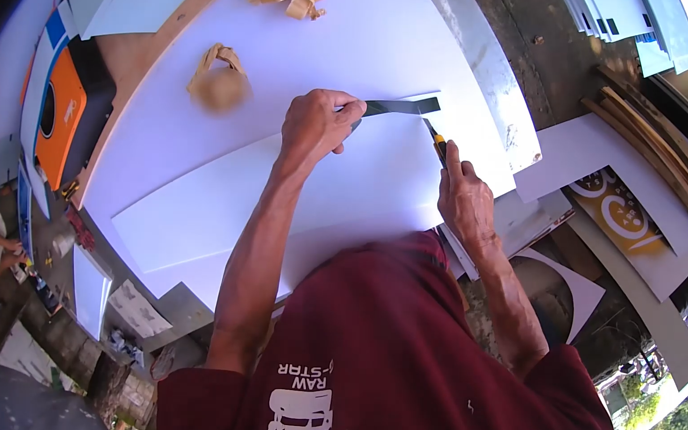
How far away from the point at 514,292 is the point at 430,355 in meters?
0.205

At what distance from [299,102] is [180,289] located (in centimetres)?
66.2

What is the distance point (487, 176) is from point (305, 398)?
1.496 ft

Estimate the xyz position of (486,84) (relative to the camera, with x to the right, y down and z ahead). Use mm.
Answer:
(235, -230, 385)

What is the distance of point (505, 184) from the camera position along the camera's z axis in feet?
1.503

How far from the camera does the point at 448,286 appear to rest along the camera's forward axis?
0.385m

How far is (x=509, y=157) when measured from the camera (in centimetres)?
43.9

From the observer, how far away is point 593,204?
2.675 ft

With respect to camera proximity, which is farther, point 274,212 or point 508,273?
point 508,273

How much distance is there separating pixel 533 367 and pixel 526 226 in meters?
0.946

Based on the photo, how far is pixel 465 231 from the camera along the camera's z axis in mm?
355

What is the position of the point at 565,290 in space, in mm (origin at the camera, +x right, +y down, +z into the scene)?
(831, 263, 759)

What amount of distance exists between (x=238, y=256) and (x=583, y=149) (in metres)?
1.398

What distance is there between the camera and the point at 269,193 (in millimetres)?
292

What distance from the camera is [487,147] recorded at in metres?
0.433

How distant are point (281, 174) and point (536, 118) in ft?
4.166

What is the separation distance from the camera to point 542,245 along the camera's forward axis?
3.082ft

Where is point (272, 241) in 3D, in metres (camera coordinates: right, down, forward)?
(-0.081, 0.028, 0.304)

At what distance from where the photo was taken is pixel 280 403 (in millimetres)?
190
